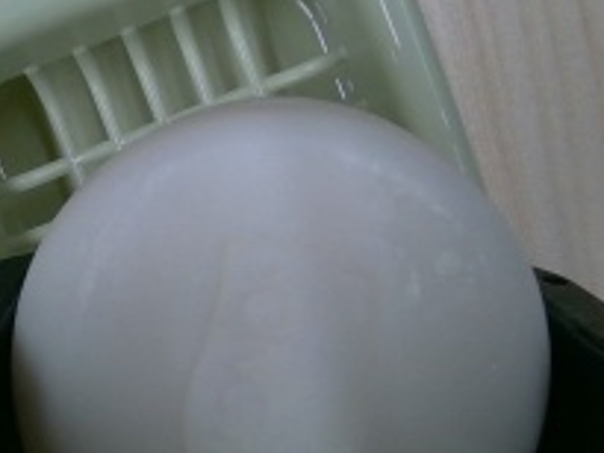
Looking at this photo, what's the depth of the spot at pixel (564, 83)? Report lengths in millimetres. Roughly 136 mm.
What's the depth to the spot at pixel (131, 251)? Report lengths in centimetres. Approximately 6.5 cm.
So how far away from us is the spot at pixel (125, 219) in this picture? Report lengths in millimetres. Approximately 65 mm.
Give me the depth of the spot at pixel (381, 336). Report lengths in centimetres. Estimated at 6.8 cm.
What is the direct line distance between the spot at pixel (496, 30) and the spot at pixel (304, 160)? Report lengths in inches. That's roughly 3.2 in.
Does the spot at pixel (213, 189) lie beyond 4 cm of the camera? yes
